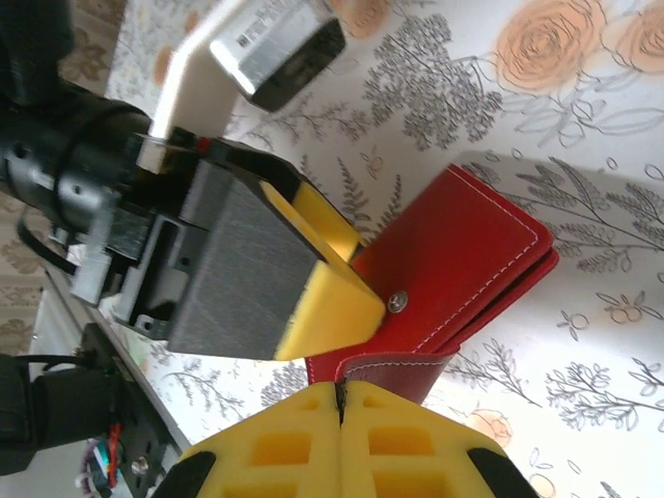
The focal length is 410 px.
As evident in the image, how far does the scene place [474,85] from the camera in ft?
0.605

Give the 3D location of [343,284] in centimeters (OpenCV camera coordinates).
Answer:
(0.3, 1.1, 12.7)

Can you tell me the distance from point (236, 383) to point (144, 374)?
0.138 metres

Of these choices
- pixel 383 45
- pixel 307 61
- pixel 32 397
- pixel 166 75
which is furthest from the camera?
pixel 166 75

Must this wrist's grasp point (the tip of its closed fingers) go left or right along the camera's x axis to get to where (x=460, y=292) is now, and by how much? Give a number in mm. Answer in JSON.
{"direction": "right", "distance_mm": 39}

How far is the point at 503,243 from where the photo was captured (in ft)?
0.421

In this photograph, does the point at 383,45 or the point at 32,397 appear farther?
the point at 32,397

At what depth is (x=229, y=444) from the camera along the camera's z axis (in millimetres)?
65

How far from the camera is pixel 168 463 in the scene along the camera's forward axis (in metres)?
0.326

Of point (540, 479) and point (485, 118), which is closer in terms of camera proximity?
point (540, 479)

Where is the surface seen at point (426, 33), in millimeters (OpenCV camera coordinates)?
(46, -109, 203)

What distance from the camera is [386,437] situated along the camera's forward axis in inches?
2.79

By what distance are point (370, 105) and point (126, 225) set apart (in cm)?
14.8

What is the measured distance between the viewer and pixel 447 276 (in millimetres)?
139

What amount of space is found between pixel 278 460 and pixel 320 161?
196 millimetres

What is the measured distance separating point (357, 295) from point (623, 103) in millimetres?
120

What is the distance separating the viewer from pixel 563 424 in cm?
15.0

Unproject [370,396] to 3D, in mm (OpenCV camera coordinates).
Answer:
(7, 30, 82)

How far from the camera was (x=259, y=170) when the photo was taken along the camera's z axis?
0.191 metres

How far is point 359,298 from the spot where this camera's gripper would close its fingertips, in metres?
0.046

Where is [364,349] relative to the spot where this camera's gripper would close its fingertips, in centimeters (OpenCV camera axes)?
(1.0, 0.2, 6.0)

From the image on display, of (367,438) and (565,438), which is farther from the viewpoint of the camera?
(565,438)

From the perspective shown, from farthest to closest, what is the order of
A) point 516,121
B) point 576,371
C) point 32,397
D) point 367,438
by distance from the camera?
point 32,397 > point 516,121 > point 576,371 > point 367,438

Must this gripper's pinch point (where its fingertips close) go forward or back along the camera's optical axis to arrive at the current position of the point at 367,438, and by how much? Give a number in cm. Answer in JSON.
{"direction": "back", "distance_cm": 2.6}

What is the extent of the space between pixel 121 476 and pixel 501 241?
398 millimetres

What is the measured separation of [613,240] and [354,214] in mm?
121

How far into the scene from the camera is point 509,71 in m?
0.175
